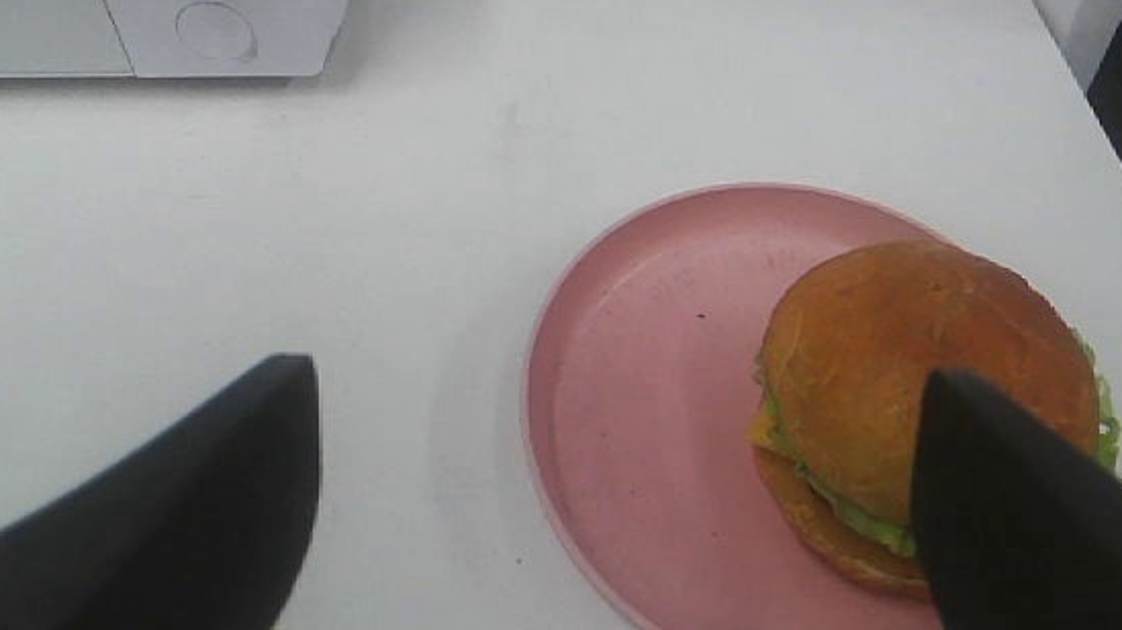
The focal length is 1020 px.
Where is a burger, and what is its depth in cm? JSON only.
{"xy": [898, 338], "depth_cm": 30.6}
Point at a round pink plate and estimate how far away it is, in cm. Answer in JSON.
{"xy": [642, 369], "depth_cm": 40.9}
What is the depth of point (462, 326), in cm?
43.2
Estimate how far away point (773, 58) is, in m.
0.563
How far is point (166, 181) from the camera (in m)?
0.489
